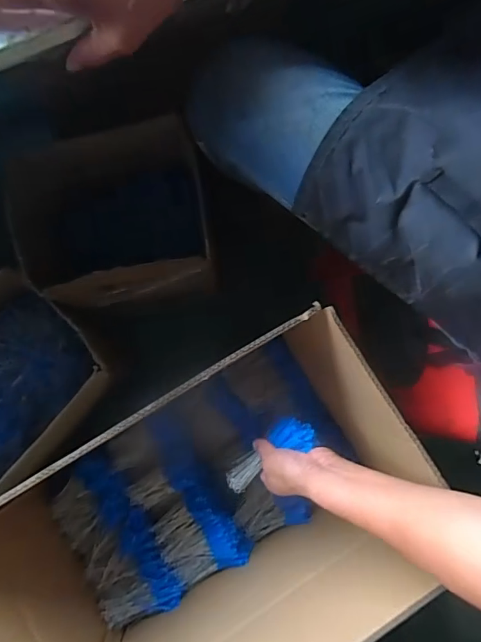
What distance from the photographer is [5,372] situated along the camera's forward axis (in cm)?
74.5

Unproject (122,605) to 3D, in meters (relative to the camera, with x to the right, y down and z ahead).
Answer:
(-0.203, 0.479, 0.789)

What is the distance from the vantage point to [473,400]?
0.542 m

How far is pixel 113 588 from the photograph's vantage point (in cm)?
79.6

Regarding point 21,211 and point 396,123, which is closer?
point 396,123

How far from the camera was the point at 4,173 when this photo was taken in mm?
669

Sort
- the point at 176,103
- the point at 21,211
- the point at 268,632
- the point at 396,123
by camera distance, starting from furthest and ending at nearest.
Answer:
1. the point at 21,211
2. the point at 176,103
3. the point at 268,632
4. the point at 396,123

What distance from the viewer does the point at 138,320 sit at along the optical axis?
792mm

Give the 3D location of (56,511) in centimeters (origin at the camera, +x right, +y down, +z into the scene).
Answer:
(-32.9, 33.6, 80.6)

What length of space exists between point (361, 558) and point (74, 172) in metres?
0.721

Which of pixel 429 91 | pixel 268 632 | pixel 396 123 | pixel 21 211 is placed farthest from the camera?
pixel 21 211

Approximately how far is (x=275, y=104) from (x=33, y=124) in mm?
439

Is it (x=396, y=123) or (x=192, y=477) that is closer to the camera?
(x=396, y=123)

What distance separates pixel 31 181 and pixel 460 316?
0.650 meters

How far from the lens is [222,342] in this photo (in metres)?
0.844

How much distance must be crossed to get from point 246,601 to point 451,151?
65.0 cm

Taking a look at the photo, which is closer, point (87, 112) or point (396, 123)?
point (396, 123)

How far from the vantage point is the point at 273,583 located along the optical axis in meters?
0.671

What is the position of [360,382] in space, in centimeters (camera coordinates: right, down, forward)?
(18.6, 9.3, 70.4)

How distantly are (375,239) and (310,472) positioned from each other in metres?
0.288

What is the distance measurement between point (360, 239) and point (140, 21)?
25.6cm

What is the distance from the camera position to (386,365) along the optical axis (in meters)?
0.594

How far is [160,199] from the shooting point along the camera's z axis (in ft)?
2.413
